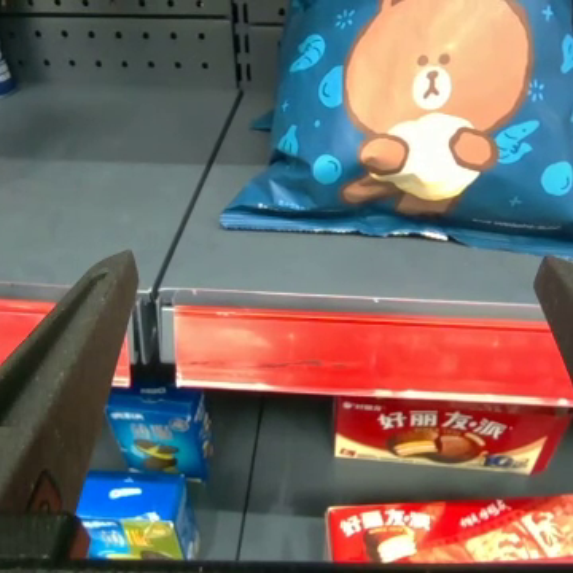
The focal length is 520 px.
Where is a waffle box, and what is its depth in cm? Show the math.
Pixel: (459, 435)
Edges: (336, 429), (559, 441)
Span in the image = sqrt((559 - 336)^2 + (441 - 429)^2) = 223 px
Actual span ≈ 25.2 cm
Depth = focal length * actual span / span in the image = 520 * 25.2 / 223 = 58.8 cm
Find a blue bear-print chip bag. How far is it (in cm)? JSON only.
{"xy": [427, 142], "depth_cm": 25.5}
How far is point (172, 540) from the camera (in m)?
0.443
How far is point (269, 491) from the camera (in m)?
0.597
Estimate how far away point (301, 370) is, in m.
0.252
